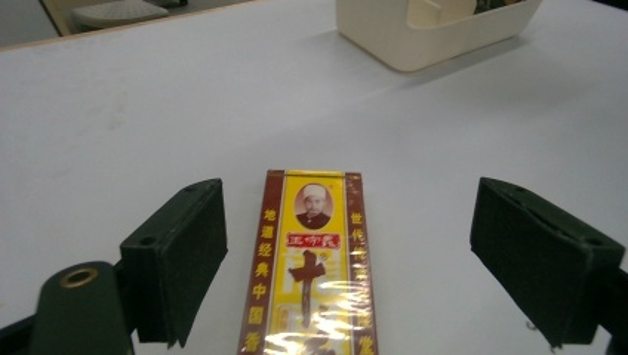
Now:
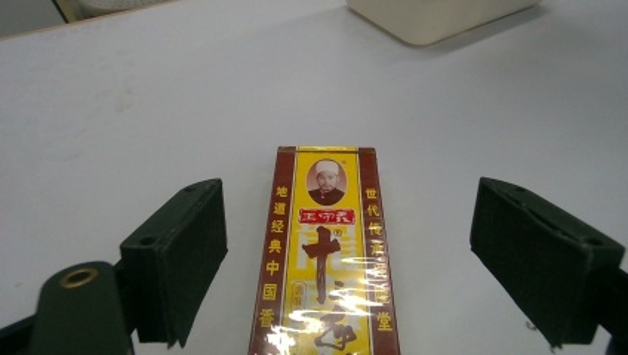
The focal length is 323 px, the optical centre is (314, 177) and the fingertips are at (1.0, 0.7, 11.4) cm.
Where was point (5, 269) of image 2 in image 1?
out of view
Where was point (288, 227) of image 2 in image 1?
[275, 250]
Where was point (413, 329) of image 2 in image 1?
[395, 351]
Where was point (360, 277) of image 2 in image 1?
[344, 301]
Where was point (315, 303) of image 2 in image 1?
[299, 327]
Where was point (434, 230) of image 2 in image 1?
[417, 254]
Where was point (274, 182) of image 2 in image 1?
[263, 206]
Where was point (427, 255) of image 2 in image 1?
[409, 278]
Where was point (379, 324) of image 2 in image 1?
[362, 348]
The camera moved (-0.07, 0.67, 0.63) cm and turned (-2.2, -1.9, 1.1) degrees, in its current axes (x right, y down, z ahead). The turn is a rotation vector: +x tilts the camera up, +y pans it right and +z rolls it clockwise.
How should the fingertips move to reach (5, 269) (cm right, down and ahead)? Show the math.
Match in image 1: out of view, so can't triangulate
Depth ≈ 16.8 cm
Right of the camera ≈ -16.2 cm
Down from the camera ≈ 4.9 cm
From the fingertips = (right, down, depth) - fingertips = (-16.2, 4.9, 16.8) - (1.0, 0.7, 11.4) = (-17.2, 4.2, 5.4) cm
Between the fingers? no
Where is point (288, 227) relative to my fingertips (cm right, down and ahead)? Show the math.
Match in image 1: (275, 250)
Lens distortion: small, but the point shifts too little to triangulate reliably
Depth ≈ 15.7 cm
Right of the camera = (x - centre x) · depth / focal length = (288 - 314) · 15.7 / 323 = -1.3 cm
Down from the camera = (y - centre y) · depth / focal length = (227 - 177) · 15.7 / 323 = 2.4 cm
From the fingertips = (right, down, depth) - fingertips = (-1.3, 2.4, 15.7) - (1.0, 0.7, 11.4) = (-2.3, 1.7, 4.3) cm
Between the fingers? no
